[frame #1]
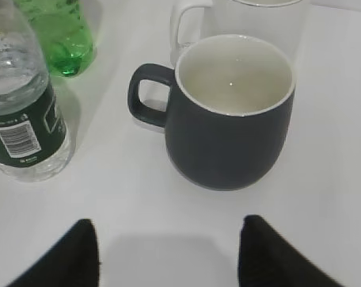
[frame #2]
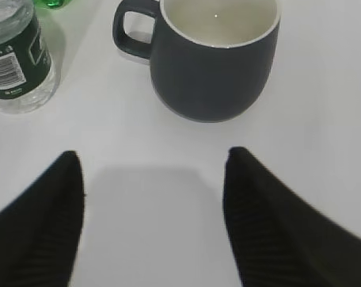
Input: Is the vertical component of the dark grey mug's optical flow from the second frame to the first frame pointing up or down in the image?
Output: down
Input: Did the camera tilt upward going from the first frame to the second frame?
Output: no
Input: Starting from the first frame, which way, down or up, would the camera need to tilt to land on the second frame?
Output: down
